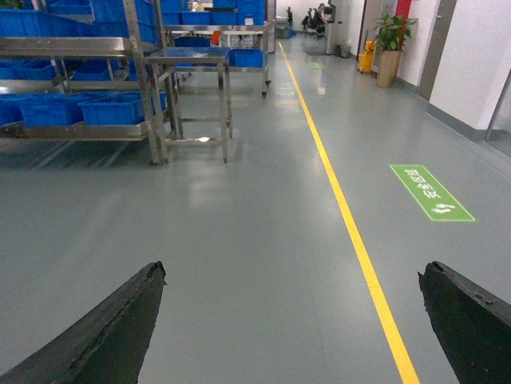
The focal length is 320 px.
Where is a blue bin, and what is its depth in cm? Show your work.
Pixel: (121, 108)
Edge pixels: (84, 116), (142, 106)
Span in pixels = sqrt((142 - 84)^2 + (116 - 106)^2) = 59 px
True span ≈ 38.8 cm
Distance = focal length * true span / span in pixels = 320 * 38.8 / 59 = 210.4 cm
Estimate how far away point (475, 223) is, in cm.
184.9
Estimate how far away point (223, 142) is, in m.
2.462
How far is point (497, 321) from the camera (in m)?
0.074
